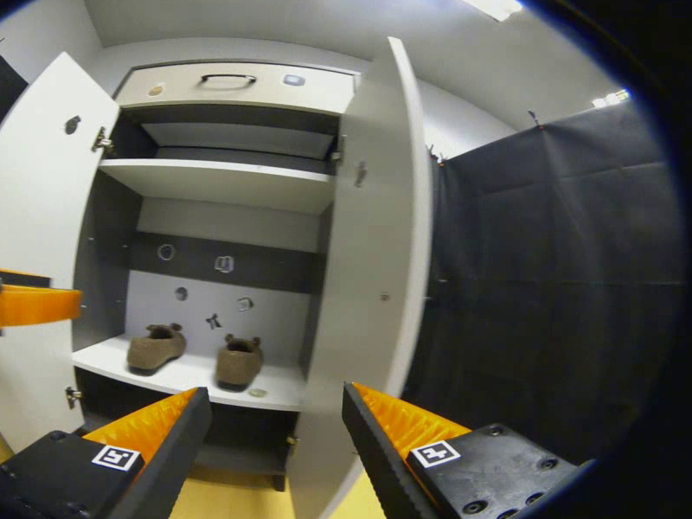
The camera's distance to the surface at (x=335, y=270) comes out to 16 inches.
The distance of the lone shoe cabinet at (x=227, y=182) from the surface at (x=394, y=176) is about 15 inches.
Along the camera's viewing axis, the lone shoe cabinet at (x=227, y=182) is 20 inches out.
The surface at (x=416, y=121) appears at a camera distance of 9 inches.
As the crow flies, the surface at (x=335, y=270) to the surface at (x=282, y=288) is 13 inches.
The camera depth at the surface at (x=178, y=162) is 16 inches.
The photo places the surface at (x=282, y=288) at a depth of 27 inches.
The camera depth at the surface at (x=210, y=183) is 20 inches.
